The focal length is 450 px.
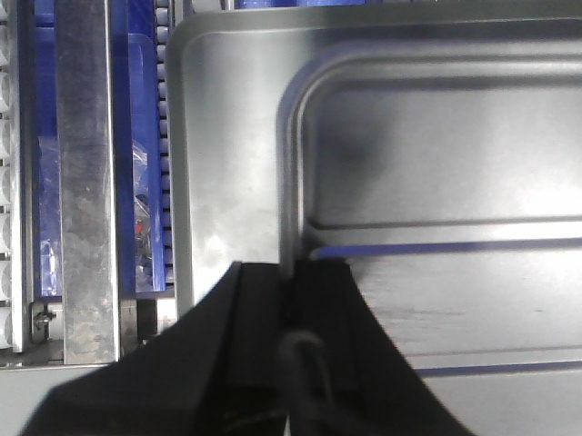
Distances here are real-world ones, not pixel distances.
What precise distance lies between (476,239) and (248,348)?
9.1 centimetres

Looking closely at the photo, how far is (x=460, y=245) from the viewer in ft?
0.471

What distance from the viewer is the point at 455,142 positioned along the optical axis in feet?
0.460

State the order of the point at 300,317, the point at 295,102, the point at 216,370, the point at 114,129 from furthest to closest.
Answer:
the point at 114,129 → the point at 295,102 → the point at 300,317 → the point at 216,370

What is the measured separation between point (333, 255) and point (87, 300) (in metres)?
0.189

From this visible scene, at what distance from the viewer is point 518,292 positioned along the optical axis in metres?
0.146

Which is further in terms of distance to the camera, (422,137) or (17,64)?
(17,64)

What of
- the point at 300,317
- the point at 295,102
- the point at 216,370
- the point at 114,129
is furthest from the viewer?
the point at 114,129

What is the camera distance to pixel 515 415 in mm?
155

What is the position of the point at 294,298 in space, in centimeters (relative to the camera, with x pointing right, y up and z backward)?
(0.3, -2.3, -10.1)

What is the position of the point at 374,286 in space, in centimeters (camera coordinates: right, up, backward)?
(3.0, -2.8, -14.4)

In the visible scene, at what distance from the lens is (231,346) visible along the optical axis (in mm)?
83

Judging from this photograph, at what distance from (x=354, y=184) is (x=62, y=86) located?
0.217m

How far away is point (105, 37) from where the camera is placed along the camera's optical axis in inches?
10.75

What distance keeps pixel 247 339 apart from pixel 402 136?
0.266ft

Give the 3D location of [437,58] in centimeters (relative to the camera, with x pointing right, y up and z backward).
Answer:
(4.5, 4.0, -13.0)

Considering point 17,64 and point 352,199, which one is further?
point 17,64

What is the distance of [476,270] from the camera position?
144 mm

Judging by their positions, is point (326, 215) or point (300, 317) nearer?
point (300, 317)

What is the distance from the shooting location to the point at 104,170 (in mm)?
273

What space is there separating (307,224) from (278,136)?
0.028 metres

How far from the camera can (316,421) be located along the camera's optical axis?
60 mm

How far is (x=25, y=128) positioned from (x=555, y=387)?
1.083 feet
